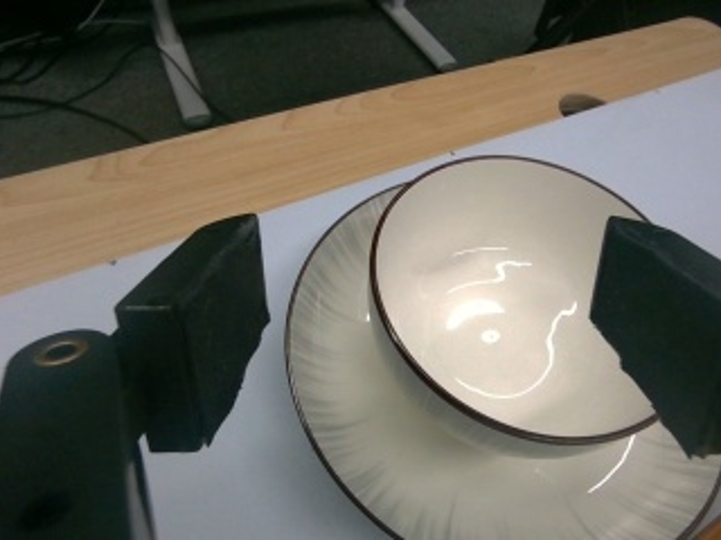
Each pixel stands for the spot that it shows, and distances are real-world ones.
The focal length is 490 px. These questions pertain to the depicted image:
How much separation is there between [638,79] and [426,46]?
126.2 centimetres

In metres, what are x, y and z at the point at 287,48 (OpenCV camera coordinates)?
(-0.224, -0.690, 1.536)

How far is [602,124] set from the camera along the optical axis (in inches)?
13.22

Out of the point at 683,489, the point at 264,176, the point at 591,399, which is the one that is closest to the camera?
the point at 683,489

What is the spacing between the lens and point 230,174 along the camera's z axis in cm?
30.9

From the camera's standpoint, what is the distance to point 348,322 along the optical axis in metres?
0.218

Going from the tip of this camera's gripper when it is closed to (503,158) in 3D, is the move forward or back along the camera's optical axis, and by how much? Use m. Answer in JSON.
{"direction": "forward", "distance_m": 0.086}

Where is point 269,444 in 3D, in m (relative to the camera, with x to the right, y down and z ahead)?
(-0.036, 0.069, 0.197)

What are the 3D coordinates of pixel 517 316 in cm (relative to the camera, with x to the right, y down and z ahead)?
(7.5, 2.2, 22.9)

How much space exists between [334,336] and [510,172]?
100 millimetres

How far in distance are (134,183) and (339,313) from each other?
16.5cm

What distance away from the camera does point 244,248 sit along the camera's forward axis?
0.314 ft

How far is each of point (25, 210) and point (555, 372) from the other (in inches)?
11.49

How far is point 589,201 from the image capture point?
190 millimetres

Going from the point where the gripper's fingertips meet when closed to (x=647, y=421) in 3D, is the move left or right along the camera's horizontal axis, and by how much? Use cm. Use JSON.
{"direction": "right", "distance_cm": 7.0}

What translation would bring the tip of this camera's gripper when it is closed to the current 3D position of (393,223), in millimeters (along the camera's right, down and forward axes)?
(-1, -12, 71)

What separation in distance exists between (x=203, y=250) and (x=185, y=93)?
1435mm

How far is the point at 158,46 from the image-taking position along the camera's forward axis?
4.754ft

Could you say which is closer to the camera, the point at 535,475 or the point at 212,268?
the point at 212,268

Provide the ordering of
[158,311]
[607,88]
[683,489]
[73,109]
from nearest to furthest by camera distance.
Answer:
1. [158,311]
2. [683,489]
3. [607,88]
4. [73,109]

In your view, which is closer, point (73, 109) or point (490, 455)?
point (490, 455)

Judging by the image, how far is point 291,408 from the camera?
0.675 ft

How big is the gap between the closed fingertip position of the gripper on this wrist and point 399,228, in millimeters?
79

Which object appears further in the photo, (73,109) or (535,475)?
(73,109)

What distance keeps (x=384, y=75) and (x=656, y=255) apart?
60.03 inches

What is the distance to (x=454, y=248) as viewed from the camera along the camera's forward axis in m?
0.229

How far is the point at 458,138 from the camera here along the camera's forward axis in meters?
0.345
